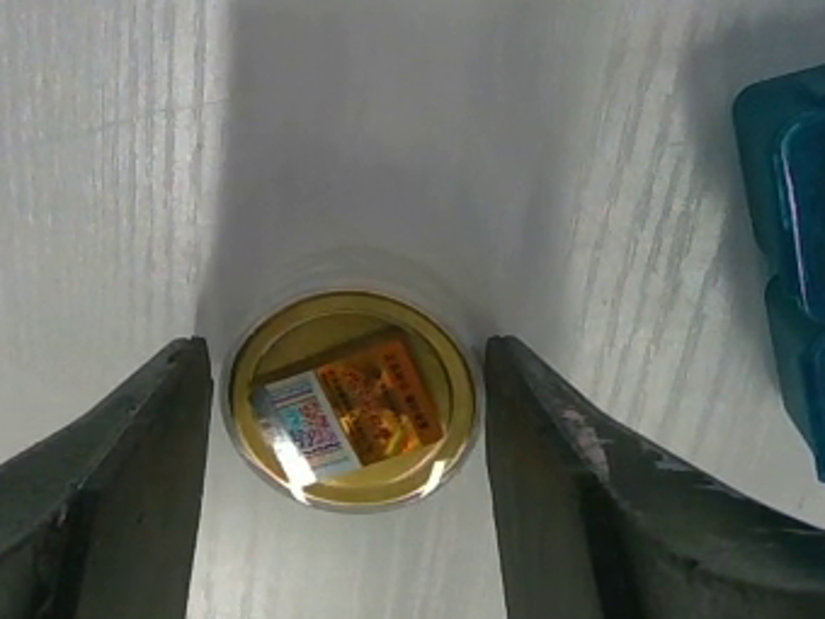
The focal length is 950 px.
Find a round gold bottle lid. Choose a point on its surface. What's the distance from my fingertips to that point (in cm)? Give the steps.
Where the fingertips would meet: at (341, 358), depth ≈ 14.9 cm
Round gold bottle lid: at (350, 396), depth ≈ 12.9 cm
Ahead = object depth - fingertip depth = 12.9 - 14.9 = -2.0 cm
Right of the fingertips ≈ 0.2 cm
Down from the fingertips ≈ 0.3 cm
Distance = sqrt(ahead^2 + right^2 + down^2) = sqrt((-2.0)^2 + 0.2^2 + 0.3^2) = 2.0 cm
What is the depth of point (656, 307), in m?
0.144
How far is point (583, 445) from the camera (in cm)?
9.8
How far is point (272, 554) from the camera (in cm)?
16.7
